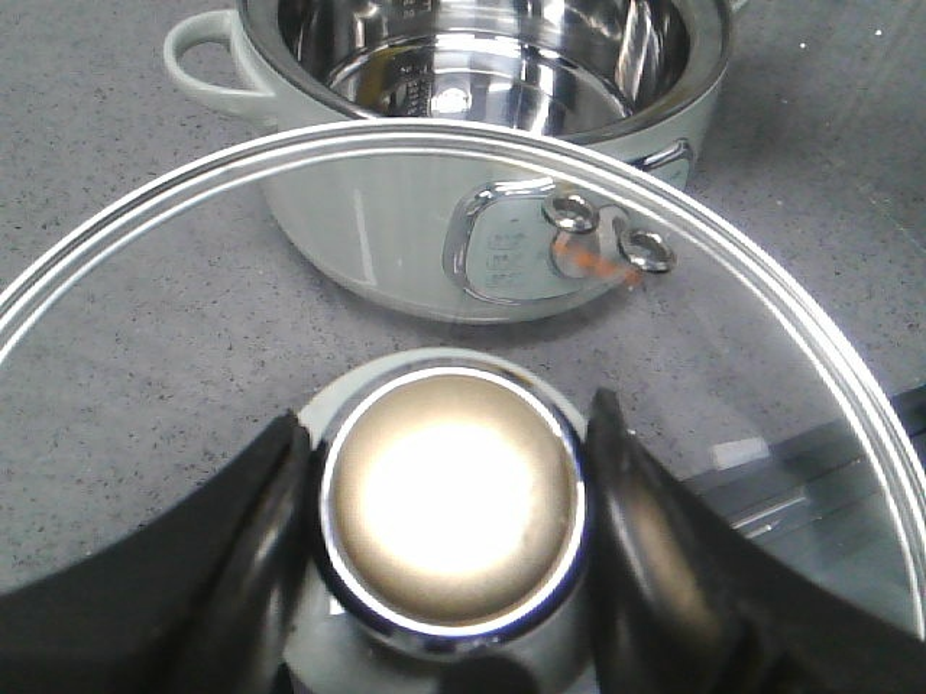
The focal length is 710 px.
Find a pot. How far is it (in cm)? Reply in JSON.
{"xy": [618, 78], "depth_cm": 43.2}
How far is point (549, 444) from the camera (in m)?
0.110
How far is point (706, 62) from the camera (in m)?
0.329
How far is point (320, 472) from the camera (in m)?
0.107
